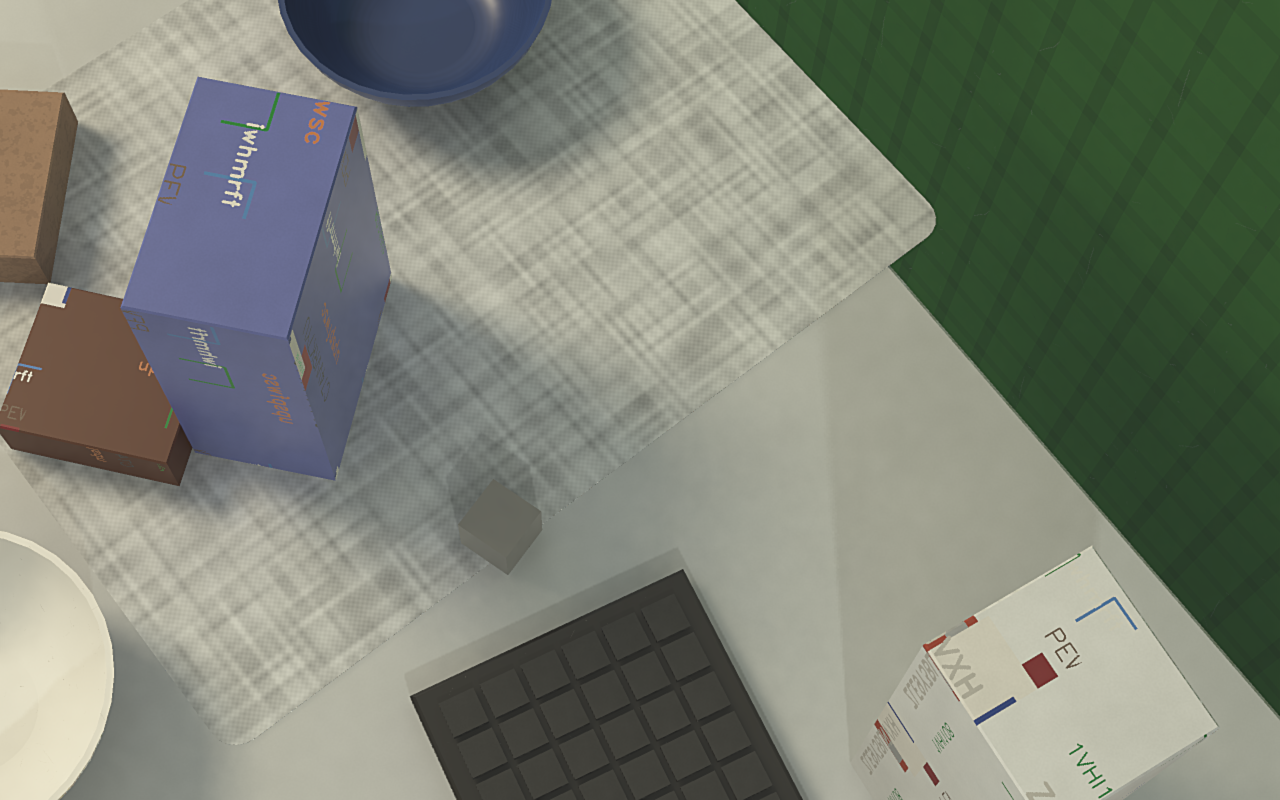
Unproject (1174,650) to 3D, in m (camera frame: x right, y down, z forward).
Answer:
(0.235, 0.110, 0.860)

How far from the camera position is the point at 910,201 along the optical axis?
0.940 m

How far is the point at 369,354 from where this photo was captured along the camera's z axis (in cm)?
89.8

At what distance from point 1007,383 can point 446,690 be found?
90.5 cm

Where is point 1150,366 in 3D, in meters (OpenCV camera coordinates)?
(0.368, -0.024, 1.413)

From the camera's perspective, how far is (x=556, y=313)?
91.3 cm

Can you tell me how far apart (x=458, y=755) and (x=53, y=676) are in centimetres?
17.8

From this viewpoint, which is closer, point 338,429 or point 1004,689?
point 1004,689

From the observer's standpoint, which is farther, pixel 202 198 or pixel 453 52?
pixel 453 52

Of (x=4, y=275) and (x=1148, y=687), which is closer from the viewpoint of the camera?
(x=1148, y=687)

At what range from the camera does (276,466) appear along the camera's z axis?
87.6 cm

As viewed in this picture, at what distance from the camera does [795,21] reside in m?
1.583

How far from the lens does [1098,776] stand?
64.2cm

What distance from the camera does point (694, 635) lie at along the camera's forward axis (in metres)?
0.839

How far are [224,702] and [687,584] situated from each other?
0.205 meters

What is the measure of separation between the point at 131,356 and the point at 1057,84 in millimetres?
690

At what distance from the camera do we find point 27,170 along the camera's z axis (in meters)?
0.901
